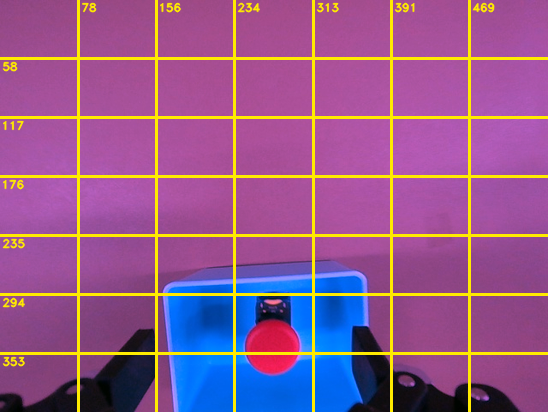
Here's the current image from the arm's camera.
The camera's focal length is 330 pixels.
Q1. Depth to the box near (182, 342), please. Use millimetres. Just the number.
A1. 250

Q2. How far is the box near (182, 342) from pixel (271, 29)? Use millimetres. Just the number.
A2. 268

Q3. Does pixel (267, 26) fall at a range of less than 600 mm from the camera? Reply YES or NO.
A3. YES.

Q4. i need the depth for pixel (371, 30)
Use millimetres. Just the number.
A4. 287

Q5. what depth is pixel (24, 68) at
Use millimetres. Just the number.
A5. 289

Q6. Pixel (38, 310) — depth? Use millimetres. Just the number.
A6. 303

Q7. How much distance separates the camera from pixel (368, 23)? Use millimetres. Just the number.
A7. 286

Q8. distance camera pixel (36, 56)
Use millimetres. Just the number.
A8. 288

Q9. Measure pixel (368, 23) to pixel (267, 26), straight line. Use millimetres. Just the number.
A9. 88

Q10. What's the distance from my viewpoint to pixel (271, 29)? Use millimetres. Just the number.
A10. 287

